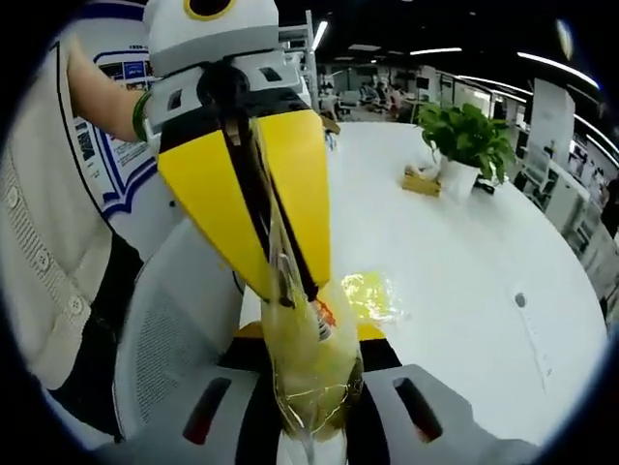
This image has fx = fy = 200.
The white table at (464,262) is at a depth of 37.1 cm.
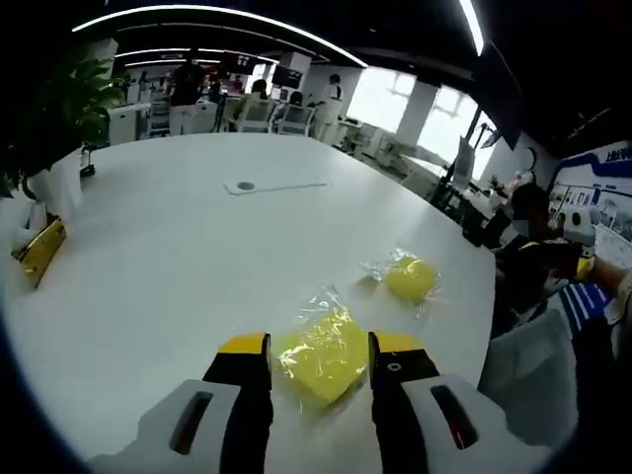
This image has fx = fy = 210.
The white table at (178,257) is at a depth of 24.2 cm.
